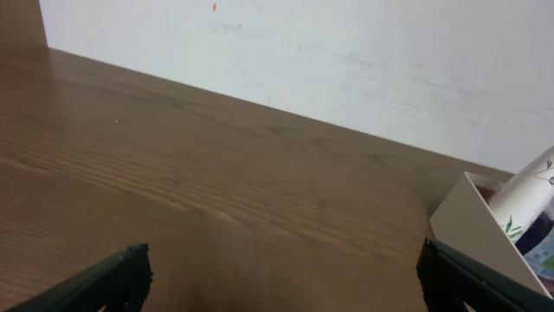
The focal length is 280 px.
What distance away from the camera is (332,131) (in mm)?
597

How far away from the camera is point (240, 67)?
58.6cm

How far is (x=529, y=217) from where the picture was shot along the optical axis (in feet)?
0.916

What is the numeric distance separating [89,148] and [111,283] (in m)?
0.369

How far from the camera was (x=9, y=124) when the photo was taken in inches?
14.86

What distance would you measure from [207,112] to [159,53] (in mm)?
183

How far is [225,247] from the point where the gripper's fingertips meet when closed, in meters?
0.217

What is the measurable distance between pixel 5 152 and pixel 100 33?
1.167ft

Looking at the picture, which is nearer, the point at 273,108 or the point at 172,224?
the point at 172,224

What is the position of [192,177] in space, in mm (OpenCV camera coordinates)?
(-117, 28, 376)

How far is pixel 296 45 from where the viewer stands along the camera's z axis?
551 millimetres

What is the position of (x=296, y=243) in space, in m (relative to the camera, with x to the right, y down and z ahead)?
(0.019, 0.099, 0.323)

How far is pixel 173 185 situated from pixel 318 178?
0.703 feet

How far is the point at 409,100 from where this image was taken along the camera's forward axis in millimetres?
580

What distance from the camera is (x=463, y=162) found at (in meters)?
0.624

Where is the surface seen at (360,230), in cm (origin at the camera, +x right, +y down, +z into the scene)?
(10.4, 9.7, 36.4)

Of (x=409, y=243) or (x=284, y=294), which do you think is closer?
(x=284, y=294)

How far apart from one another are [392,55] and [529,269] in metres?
0.423

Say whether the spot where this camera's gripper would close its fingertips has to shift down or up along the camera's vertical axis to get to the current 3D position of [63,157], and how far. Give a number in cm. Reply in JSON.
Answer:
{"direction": "up", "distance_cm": 3.2}

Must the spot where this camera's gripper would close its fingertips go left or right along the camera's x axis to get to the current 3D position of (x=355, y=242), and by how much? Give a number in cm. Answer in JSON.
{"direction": "right", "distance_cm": 9.4}

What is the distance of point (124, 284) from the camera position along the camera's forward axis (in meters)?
0.080

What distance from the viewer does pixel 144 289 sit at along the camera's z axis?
0.092 m

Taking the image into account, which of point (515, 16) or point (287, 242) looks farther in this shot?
point (515, 16)

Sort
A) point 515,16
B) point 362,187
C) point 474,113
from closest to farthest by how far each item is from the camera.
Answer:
point 362,187 → point 515,16 → point 474,113

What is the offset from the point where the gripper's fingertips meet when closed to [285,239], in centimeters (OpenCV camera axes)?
(0.7, 6.2, 22.9)

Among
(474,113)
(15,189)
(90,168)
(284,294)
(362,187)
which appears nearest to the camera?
(284,294)

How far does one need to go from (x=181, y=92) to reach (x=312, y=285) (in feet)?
1.523
